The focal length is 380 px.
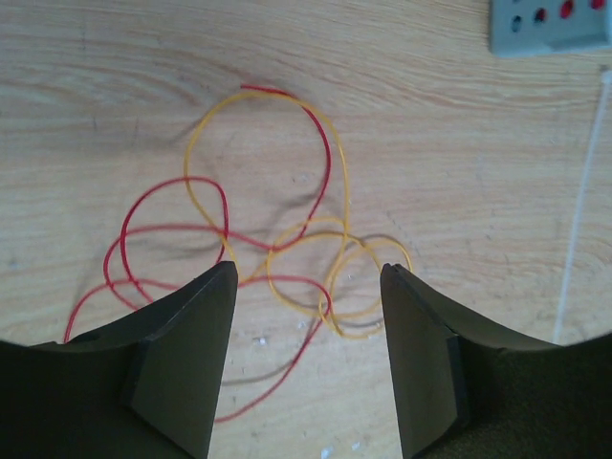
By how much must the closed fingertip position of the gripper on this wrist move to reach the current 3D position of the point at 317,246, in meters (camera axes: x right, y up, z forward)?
(0.013, 0.008, 0.078)

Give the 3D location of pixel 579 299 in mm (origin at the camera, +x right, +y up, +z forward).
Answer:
(231, -59, 313)

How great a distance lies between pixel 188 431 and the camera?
0.091 meters

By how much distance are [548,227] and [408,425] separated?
24.1 cm

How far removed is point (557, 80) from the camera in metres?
0.246

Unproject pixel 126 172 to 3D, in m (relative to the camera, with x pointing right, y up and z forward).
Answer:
(-0.090, 0.029, 0.186)

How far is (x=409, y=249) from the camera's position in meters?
0.248

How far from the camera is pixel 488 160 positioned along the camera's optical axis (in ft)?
0.811

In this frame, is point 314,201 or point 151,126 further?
point 314,201

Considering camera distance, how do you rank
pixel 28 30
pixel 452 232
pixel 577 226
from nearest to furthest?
1. pixel 28 30
2. pixel 452 232
3. pixel 577 226

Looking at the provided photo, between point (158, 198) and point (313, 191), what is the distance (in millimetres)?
84

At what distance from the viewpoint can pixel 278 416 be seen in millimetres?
254

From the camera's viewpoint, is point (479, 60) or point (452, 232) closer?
point (479, 60)

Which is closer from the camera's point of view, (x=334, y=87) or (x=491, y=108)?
(x=334, y=87)

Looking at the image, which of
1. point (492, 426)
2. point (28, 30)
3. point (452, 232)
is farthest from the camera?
point (452, 232)

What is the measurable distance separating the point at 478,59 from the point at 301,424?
265mm

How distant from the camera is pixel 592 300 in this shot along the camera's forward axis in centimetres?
31.8

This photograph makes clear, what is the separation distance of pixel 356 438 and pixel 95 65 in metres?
0.291

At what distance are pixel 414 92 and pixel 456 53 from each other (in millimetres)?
35

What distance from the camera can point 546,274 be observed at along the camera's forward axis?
0.293 m

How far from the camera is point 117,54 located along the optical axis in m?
0.171

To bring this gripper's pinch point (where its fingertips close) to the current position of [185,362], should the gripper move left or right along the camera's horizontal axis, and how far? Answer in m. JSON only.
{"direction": "left", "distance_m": 0.022}

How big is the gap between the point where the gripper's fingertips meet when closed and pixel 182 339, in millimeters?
68

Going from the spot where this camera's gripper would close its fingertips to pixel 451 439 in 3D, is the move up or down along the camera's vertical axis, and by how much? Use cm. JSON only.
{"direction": "down", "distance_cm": 2.6}

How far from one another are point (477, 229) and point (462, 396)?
21.6cm

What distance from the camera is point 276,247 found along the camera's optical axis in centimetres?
22.0

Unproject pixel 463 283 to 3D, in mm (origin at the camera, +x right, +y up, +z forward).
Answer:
(113, -38, 270)
